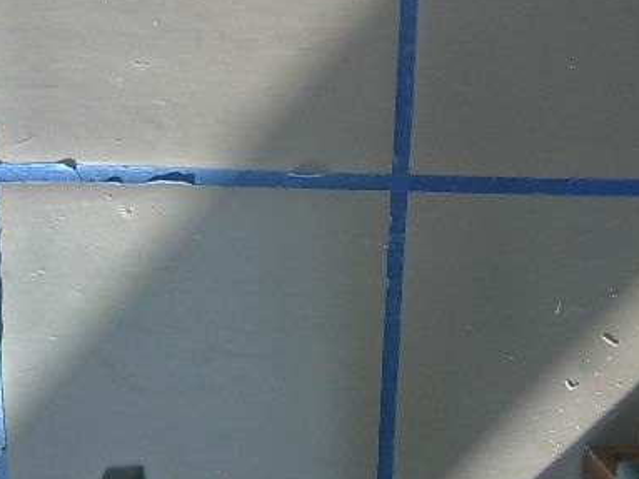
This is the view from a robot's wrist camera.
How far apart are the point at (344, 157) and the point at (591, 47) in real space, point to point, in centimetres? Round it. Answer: 15
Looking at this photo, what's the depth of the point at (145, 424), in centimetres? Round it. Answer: 47
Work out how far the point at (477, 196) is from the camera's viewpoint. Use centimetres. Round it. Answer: 45
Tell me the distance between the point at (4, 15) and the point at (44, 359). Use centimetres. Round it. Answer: 20
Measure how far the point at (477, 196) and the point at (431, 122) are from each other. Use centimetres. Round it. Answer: 5
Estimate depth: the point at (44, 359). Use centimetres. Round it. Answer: 46
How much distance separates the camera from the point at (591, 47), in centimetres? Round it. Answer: 44
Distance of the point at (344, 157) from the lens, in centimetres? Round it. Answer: 45
